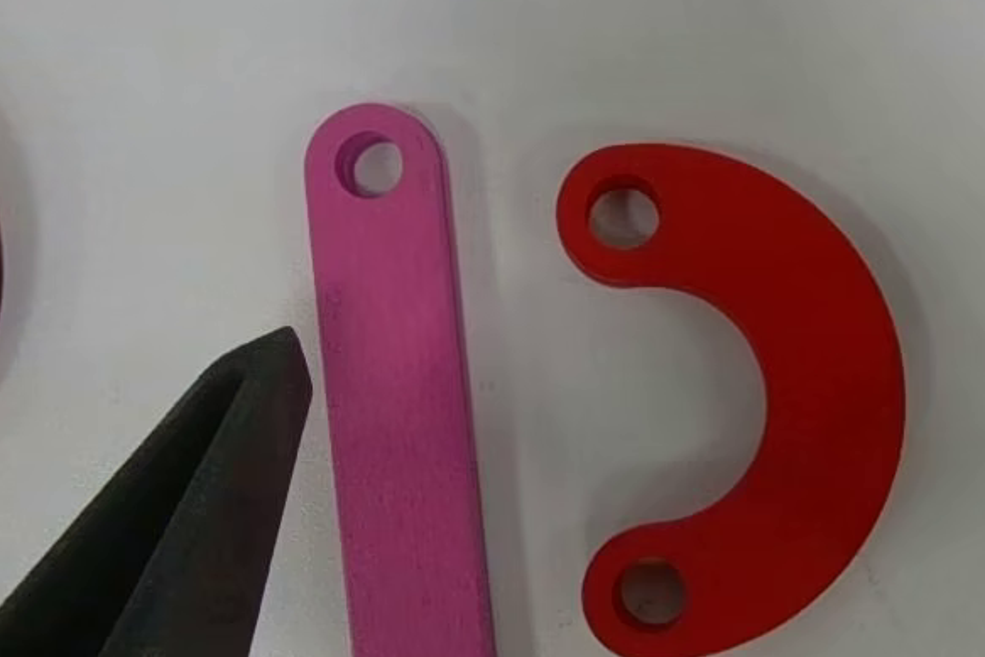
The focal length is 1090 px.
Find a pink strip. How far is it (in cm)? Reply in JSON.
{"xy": [384, 245], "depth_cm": 15.0}
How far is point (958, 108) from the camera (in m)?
0.155
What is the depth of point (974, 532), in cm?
15.3
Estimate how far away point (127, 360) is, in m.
0.154
